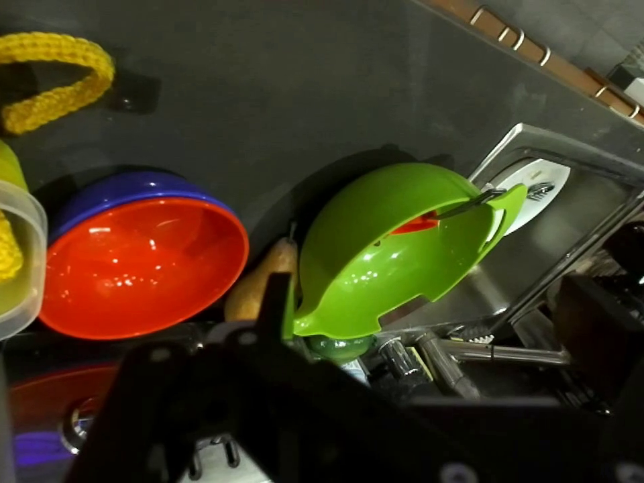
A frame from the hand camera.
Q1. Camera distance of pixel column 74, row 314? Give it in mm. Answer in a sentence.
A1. In this image, the depth of pixel column 74, row 314 is roughly 350 millimetres.

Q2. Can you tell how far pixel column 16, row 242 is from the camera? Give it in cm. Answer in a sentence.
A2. The camera sees pixel column 16, row 242 at a depth of 25.5 centimetres.

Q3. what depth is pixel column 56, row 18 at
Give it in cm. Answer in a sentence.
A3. In camera coordinates, pixel column 56, row 18 has a depth of 23.8 centimetres.

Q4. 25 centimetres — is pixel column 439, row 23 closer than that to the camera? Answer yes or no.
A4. no

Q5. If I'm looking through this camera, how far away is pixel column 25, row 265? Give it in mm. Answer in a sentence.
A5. Looking through the camera, pixel column 25, row 265 is about 262 millimetres away.

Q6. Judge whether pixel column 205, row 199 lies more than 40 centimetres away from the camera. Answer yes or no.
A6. no

